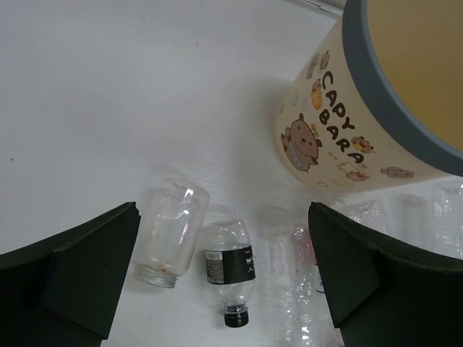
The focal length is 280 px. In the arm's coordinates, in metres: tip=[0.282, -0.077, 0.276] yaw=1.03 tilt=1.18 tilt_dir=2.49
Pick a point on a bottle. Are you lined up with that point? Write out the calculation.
Bottle: pixel (226, 238)
Where the gripper would land if lowered vertically: (185, 237)
Error right in the picture ≈ 0.052 m
Error up in the picture ≈ -0.001 m
Picture right, in the arm's axes = (cos(yaw), sin(yaw)) = (cos(1.03), sin(1.03)) = (0.515, 0.857)
Picture up, in the arm's axes = (-sin(yaw), cos(yaw)) = (-0.857, 0.515)
Move = error right * picture right + error up * picture up = 0.052 * (0.515, 0.857) + (-0.001) * (-0.857, 0.515) = (0.028, 0.044) m
New position = tip + move = (0.282, -0.077) + (0.028, 0.044) = (0.310, -0.033) m
Length of the move = sqrt(0.028^2 + 0.044^2) = 0.052 m
Lined up (within 0.02 m)? 0.052 >= 0.02, so no
